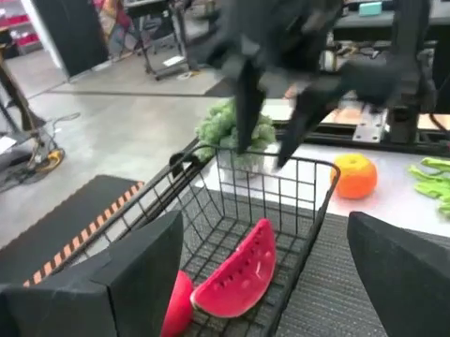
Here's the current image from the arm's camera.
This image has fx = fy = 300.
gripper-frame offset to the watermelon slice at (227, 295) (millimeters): left: 23 / down: 184 / forward: 167
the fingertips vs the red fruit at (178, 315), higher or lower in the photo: higher
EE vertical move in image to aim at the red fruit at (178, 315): down
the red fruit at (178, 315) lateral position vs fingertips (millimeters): left: 75
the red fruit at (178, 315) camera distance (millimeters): 324
